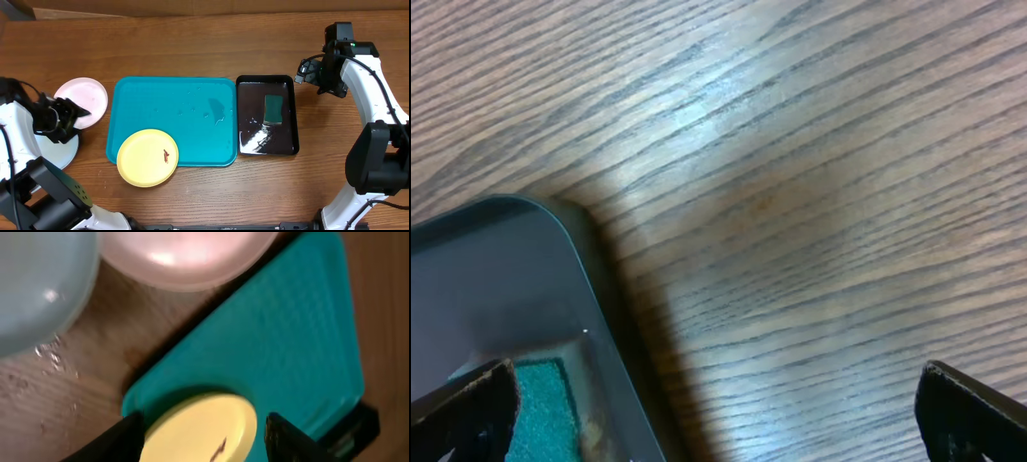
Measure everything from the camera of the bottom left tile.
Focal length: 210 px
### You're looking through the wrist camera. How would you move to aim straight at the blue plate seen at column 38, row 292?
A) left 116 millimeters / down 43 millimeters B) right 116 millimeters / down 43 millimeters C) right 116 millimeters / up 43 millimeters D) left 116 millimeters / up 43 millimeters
D)

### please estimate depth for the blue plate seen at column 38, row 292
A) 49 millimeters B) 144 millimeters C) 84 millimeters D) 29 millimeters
B)

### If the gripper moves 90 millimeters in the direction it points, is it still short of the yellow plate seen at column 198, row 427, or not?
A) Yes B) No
A)

